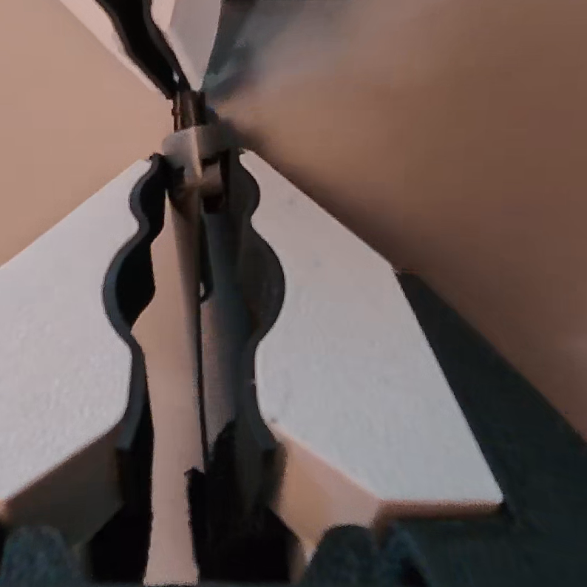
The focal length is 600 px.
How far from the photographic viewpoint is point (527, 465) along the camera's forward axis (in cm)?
7.5

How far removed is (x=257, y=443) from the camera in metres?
0.07

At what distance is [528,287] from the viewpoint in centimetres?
14.1

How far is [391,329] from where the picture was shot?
0.293 ft
